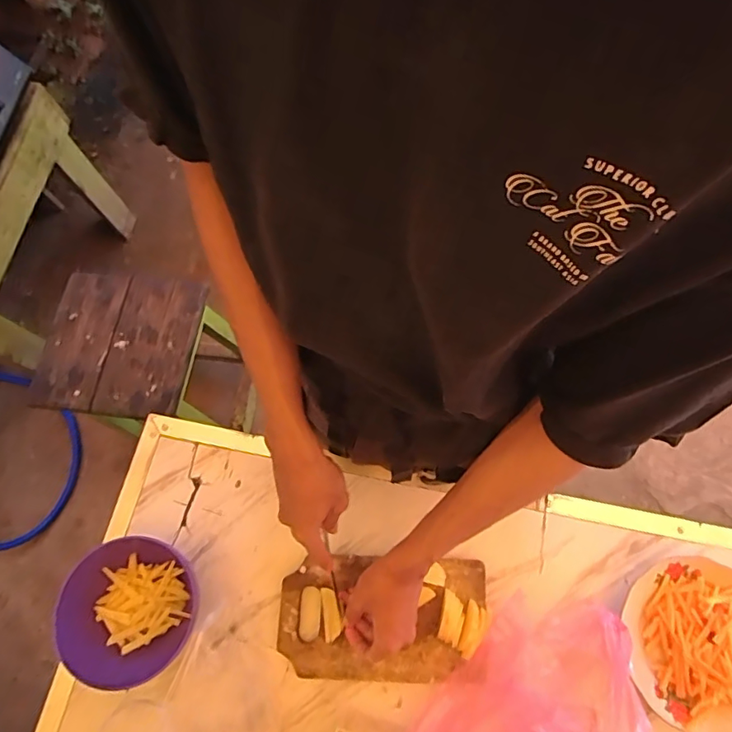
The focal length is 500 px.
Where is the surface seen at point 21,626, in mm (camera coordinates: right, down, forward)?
(-891, 678, 1364)

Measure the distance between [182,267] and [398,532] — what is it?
127.5cm

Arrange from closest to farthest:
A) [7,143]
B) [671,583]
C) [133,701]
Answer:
1. [133,701]
2. [671,583]
3. [7,143]

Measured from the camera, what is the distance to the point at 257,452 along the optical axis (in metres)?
0.69

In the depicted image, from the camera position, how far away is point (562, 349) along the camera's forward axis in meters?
0.34

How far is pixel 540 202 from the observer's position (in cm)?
21.3

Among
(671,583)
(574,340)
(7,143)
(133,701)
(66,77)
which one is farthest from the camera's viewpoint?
(66,77)

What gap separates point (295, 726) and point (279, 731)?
0.059 ft

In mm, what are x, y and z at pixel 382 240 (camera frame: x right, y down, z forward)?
(10, -75, 300)

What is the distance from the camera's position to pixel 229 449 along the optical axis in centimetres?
69.4

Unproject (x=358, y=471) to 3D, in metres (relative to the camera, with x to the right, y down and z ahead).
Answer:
(-0.009, 0.138, 0.658)

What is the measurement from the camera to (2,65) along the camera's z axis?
45.60 inches

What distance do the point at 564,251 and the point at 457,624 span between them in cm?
50.2

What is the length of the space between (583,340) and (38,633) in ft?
5.28

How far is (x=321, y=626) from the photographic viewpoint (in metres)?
0.61

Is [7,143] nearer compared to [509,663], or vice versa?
[509,663]

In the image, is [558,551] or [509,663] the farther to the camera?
[558,551]

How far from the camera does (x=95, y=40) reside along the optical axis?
1.92m

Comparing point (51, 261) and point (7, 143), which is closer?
point (7, 143)

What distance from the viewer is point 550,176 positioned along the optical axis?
0.20 m

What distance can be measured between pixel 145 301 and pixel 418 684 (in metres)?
0.86

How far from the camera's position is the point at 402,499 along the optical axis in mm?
669

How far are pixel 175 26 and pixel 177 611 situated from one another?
0.60 meters
